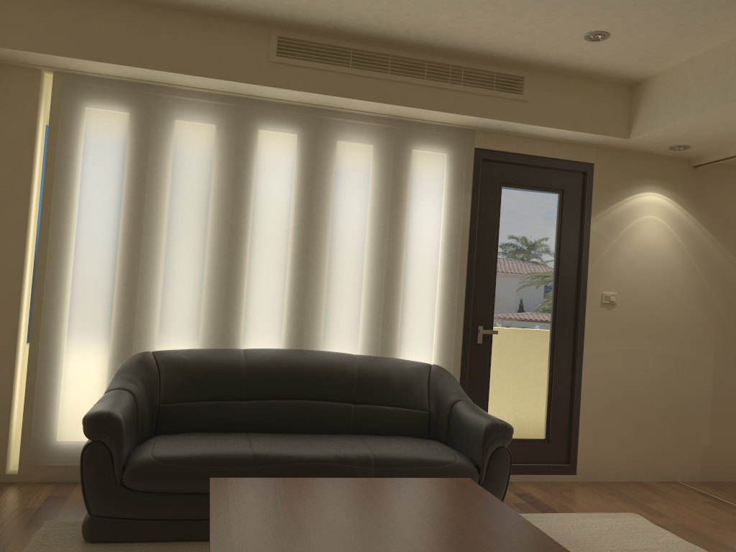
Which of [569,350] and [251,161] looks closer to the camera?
[251,161]

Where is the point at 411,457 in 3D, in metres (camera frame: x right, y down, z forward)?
(0.24, 1.00, 3.51)

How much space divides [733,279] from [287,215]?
12.2 ft

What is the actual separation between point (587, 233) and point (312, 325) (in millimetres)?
2266

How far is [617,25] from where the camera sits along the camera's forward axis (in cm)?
376

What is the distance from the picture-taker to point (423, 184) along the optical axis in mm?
4623

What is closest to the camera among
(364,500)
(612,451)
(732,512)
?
(364,500)

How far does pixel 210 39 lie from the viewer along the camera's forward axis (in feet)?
13.1

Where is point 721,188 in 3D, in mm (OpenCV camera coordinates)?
(2918, -721, 5264)

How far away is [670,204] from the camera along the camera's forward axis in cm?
514

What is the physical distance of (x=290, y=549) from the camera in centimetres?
201

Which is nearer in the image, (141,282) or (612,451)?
(141,282)

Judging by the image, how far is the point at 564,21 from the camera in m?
3.76

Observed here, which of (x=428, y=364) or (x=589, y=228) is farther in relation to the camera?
(x=589, y=228)

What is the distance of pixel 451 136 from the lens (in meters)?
4.68

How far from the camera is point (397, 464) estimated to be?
3.46 meters

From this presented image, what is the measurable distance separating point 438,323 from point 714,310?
7.87 ft

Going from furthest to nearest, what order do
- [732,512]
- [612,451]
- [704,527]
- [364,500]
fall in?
[612,451], [732,512], [704,527], [364,500]

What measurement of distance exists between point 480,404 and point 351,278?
136 cm

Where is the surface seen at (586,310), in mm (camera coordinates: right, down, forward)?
(1697, 270, 4944)

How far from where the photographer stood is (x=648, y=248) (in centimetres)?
509

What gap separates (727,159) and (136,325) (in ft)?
14.8

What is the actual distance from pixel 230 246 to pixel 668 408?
3654 mm
